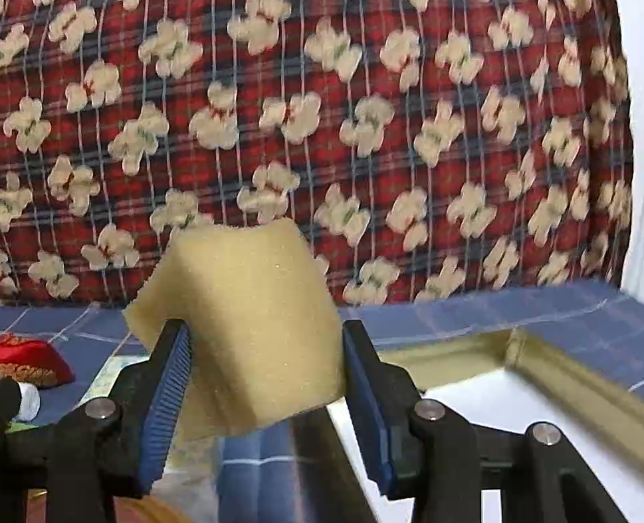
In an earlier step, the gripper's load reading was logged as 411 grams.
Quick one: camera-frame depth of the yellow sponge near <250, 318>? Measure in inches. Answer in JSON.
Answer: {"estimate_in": 4.0}
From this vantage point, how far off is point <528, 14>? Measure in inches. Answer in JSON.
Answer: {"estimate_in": 18.6}
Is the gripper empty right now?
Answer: No, it has a block of foam between its jaws.
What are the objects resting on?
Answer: A blue checked cloth.
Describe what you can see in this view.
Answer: A black gripper is holding a pale yellow, sponge-like block over a blue checked cloth. A shallow white-bottomed tray or frame with a gold-coloured rim is on the right, and a red item with gold trim is on the left. Red plaid fabric with cream flowers fills the background.
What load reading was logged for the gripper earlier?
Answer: The logged load reading was 411 grams.
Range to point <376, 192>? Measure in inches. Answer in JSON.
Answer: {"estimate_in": 20.4}
